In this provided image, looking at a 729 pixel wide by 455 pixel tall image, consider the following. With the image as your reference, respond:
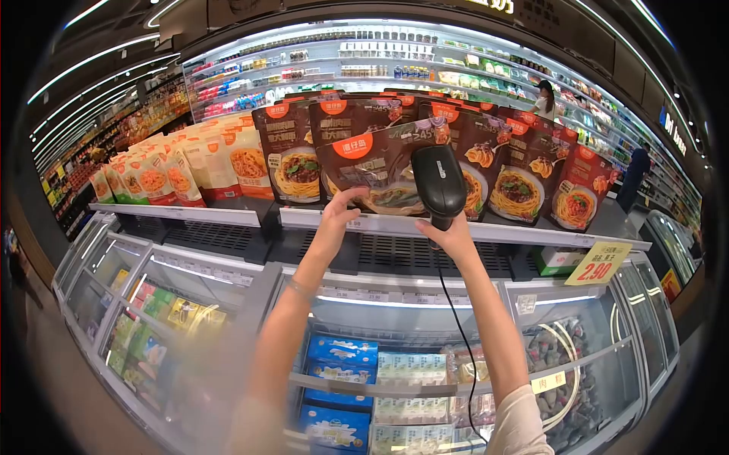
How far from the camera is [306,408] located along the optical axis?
660mm

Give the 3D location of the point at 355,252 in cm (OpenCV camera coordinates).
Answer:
(-2.7, 7.7, 73.2)

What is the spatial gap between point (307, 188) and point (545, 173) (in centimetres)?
55.3

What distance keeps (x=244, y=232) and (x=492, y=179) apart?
82.5 centimetres

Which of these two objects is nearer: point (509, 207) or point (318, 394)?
point (509, 207)

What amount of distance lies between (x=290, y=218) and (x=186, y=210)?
1.175ft

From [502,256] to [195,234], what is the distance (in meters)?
1.229

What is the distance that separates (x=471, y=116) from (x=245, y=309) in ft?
2.752

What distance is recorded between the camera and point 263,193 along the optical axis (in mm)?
571

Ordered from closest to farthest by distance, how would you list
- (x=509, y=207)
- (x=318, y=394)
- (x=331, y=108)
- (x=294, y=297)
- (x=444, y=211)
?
(x=444, y=211), (x=294, y=297), (x=331, y=108), (x=509, y=207), (x=318, y=394)

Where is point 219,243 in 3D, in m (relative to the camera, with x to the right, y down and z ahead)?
(-0.558, 0.060, 0.774)

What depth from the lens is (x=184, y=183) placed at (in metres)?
0.484

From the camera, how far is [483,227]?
0.468 m

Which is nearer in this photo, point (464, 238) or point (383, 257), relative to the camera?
point (464, 238)

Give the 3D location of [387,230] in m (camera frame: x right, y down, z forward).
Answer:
(0.049, 0.005, 0.490)

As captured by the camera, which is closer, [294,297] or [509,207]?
[294,297]

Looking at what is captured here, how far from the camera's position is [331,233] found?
33.4 centimetres

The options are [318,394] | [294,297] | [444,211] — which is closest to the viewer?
[444,211]

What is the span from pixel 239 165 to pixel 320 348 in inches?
26.91

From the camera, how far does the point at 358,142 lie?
28.5 centimetres

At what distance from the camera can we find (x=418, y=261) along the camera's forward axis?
0.716 meters

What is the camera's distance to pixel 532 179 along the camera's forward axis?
0.429 metres

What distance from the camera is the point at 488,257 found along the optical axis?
0.733 metres
